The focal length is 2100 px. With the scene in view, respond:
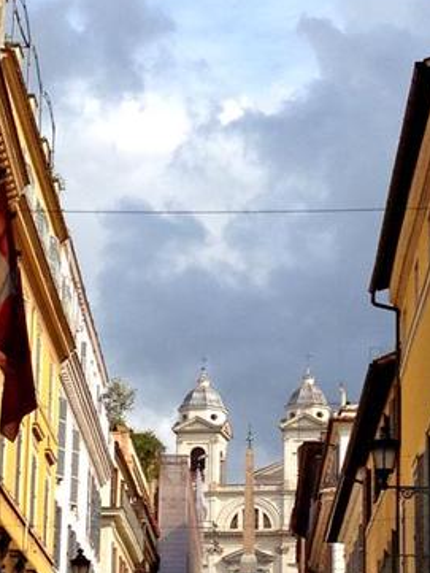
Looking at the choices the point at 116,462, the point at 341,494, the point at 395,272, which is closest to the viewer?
the point at 395,272

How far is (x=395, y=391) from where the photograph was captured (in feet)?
132

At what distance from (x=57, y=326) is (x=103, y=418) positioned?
15247 mm

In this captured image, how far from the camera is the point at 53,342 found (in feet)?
159

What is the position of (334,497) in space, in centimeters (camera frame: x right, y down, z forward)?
(363, 643, 6410)

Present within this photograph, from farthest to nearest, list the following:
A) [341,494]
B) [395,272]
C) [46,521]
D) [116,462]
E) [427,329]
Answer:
[116,462] → [341,494] → [46,521] → [395,272] → [427,329]

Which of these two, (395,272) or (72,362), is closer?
(395,272)

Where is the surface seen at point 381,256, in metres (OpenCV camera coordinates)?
(3.17, -0.57, 39.88)

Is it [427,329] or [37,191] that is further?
[37,191]

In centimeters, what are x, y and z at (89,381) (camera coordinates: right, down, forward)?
(-353, 268, 5940)

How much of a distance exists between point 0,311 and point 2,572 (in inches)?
596

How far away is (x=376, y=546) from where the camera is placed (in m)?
44.9

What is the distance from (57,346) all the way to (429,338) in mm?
17583

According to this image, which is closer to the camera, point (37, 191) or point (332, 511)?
point (37, 191)

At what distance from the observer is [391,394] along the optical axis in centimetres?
4212

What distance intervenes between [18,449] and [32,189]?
18.4 feet

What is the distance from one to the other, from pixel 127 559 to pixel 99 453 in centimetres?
1439

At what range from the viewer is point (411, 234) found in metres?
36.1

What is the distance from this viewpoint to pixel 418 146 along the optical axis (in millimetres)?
32593

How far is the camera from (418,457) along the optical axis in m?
34.0

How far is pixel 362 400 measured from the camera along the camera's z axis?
4417cm

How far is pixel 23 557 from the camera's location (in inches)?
1653

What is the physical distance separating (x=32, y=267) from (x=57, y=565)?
9397 mm
